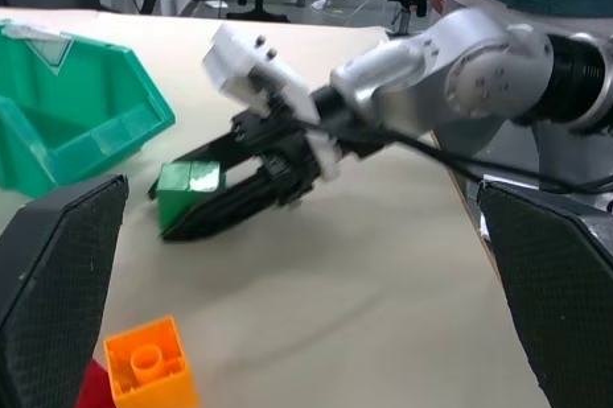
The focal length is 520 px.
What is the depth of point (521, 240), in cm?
8.7
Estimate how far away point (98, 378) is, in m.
0.211
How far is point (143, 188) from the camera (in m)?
0.364
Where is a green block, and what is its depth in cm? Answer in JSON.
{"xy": [185, 181], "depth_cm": 32.1}
